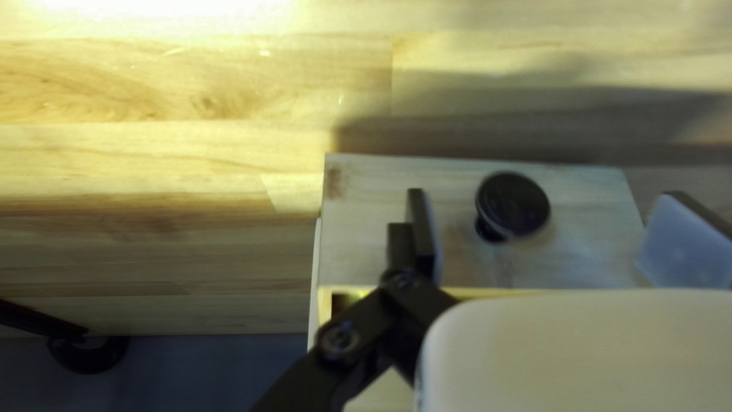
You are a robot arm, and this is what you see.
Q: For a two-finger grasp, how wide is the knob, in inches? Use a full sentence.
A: The span of the knob from edge to edge is 1.2 inches.
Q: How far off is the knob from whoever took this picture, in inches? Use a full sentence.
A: From where the picture was taken, the knob is about 6.4 inches away.
